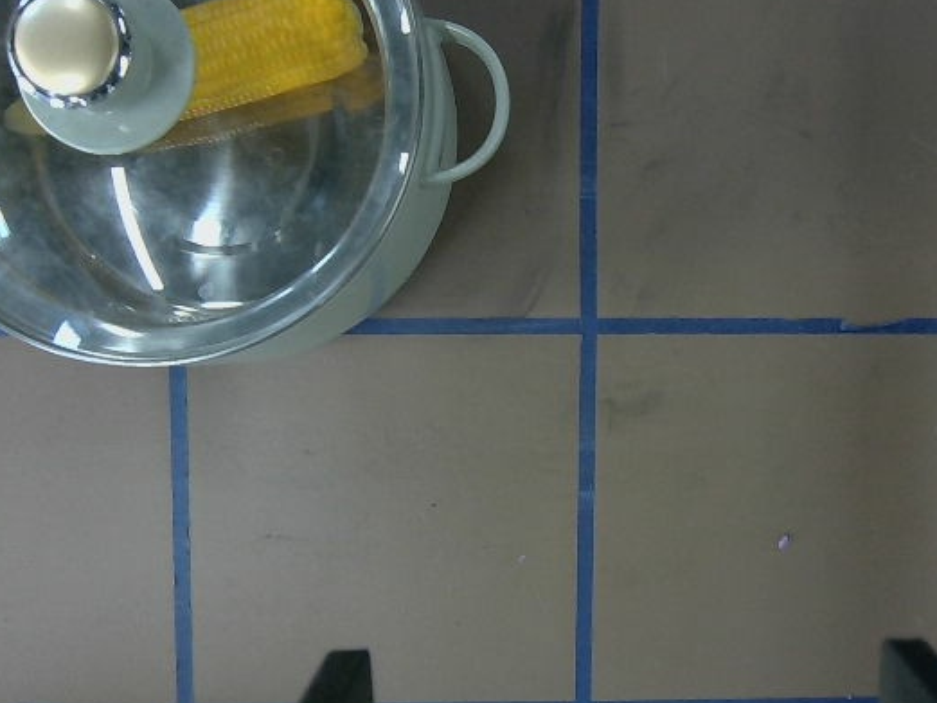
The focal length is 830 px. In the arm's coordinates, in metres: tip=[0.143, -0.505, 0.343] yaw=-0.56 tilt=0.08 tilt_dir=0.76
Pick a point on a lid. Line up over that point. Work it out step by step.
Lid: at (213, 229)
Spot straight below the gripper: (569, 444)
Offset right in the image ≈ -0.169 m
Offset up in the image ≈ 0.117 m
Image right, in the arm's axes = (cos(yaw), sin(yaw)) = (cos(-0.56), sin(-0.56)) = (0.847, -0.531)
Image up, in the arm's axes = (-sin(yaw), cos(yaw)) = (0.531, 0.847)
Move = offset right * image right + offset up * image up = -0.169 * (0.847, -0.531) + 0.117 * (0.531, 0.847) = (-0.081, 0.189) m
New position = tip + move = (0.143, -0.505) + (-0.081, 0.189) = (0.062, -0.316) m
Length of the move = sqrt((-0.081)^2 + 0.189^2) = 0.206 m
Lined up to begin with (within 0.02 m)? 0.206 >= 0.02, so no
